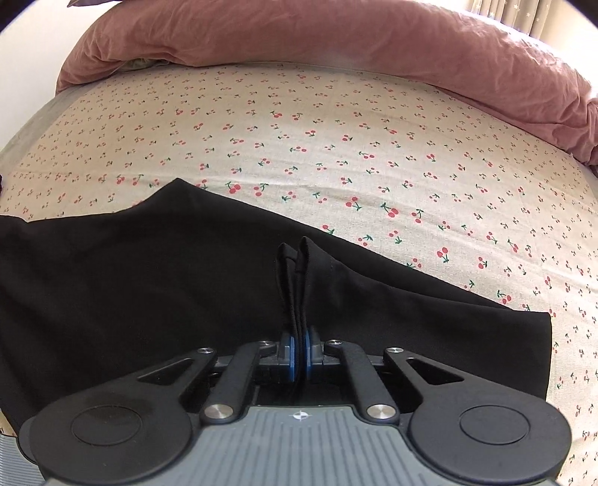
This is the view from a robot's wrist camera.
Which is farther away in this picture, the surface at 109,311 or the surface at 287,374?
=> The surface at 109,311
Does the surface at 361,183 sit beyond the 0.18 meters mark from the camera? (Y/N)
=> Y
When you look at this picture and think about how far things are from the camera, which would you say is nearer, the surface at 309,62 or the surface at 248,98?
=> The surface at 248,98
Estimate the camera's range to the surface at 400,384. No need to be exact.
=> About 0.08 meters
